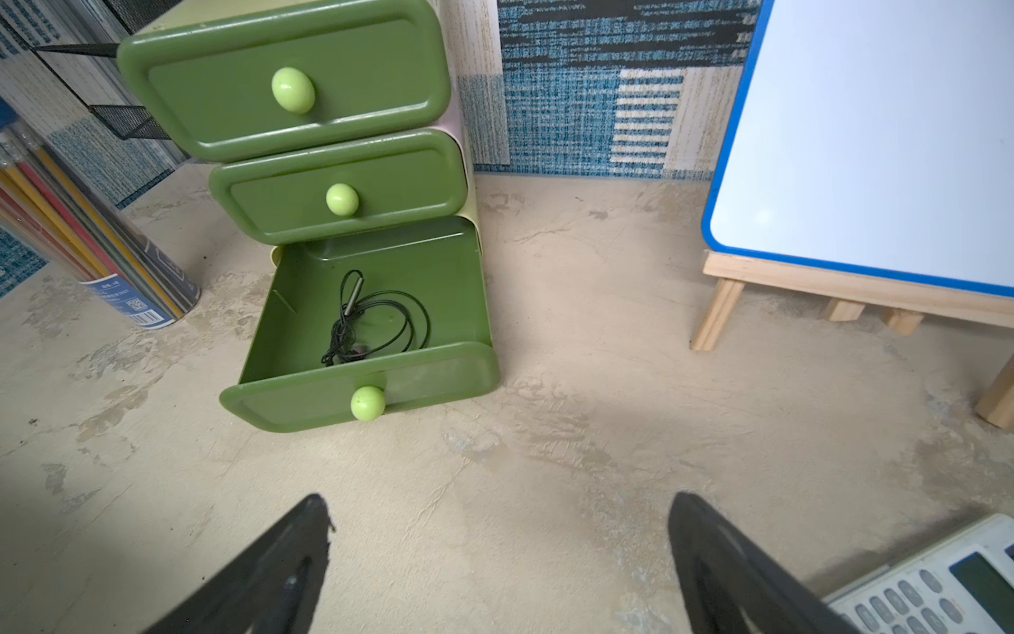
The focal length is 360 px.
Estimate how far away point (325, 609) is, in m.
0.225
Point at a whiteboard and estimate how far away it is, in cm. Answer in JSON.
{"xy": [864, 173], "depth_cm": 20.9}
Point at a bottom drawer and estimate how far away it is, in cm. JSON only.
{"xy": [290, 394], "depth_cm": 26.0}
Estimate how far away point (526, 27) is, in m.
0.411
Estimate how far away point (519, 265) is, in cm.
38.9
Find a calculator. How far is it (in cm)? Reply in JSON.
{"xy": [899, 606], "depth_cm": 18.4}
